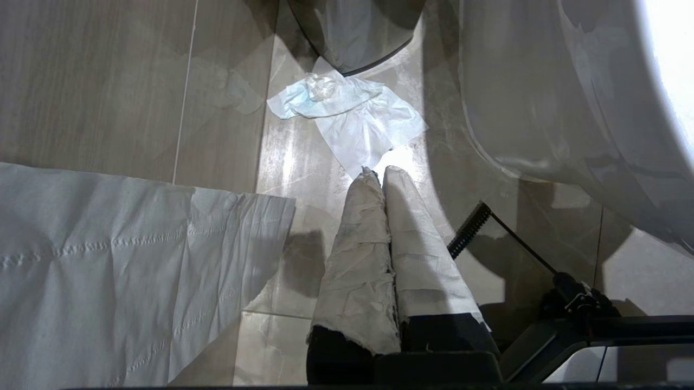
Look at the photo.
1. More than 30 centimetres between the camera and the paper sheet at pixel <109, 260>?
No
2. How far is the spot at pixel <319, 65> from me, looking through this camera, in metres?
Roughly 0.627 metres from the viewpoint.
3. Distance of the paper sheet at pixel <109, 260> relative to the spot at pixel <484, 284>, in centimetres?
Roughly 63.7 centimetres in a straight line.
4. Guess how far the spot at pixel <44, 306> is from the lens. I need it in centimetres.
Depth: 10.3 centimetres.
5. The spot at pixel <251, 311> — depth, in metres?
It's 0.640 metres away.
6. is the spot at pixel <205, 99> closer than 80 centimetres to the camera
Yes
